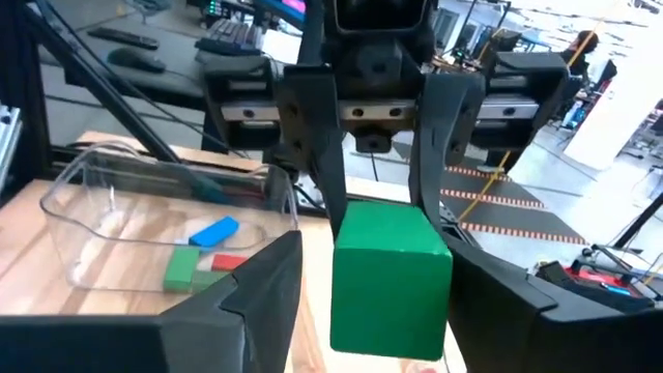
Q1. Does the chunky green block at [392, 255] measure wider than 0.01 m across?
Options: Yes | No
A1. Yes

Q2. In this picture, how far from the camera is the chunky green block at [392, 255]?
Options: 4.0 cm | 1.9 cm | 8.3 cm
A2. 8.3 cm

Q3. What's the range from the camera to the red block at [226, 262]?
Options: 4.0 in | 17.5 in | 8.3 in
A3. 17.5 in

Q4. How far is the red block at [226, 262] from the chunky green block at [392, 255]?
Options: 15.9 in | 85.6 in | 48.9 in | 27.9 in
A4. 15.9 in

